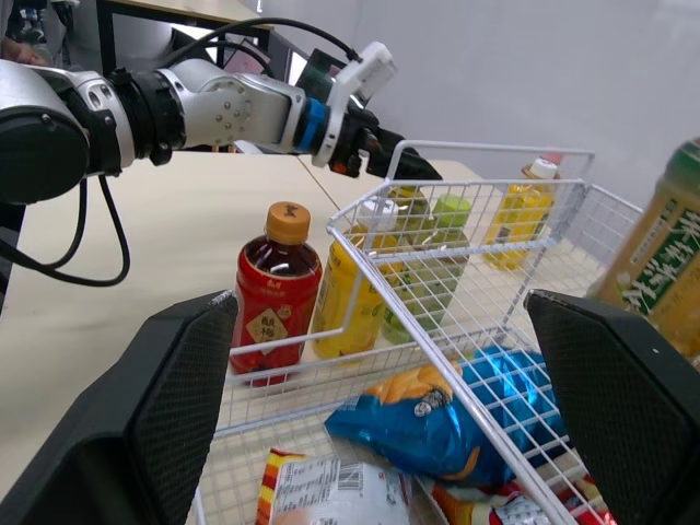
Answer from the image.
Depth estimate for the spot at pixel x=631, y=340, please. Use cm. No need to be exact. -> The depth is 7 centimeters.
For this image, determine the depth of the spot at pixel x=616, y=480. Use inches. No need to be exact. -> That's 3 inches.
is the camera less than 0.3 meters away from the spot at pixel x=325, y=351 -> No
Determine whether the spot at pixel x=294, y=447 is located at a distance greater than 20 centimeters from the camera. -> Yes
